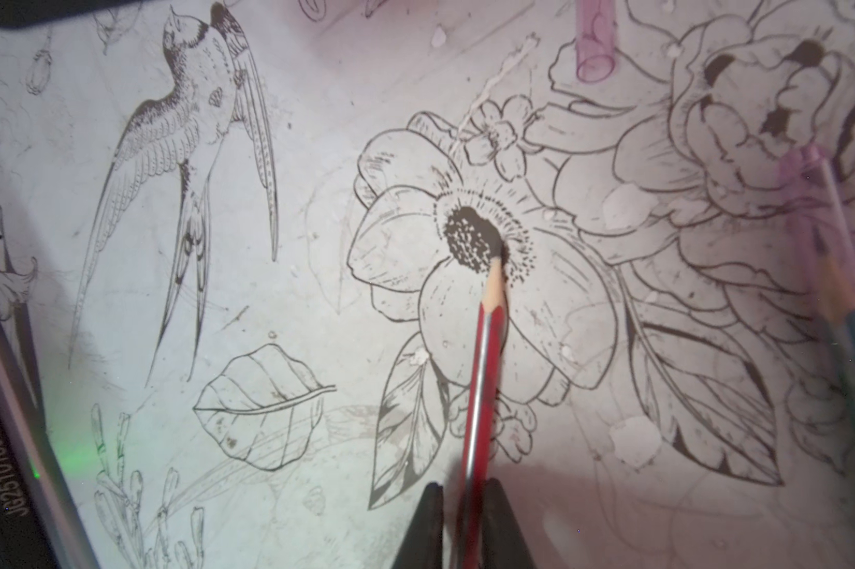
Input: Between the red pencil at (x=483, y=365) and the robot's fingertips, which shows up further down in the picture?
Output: The robot's fingertips are further down in the picture.
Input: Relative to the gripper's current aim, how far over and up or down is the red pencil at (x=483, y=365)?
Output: About 0.6 cm to the right and 2.9 cm up.
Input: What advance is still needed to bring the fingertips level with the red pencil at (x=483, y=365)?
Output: About 1.9 cm, forward only.
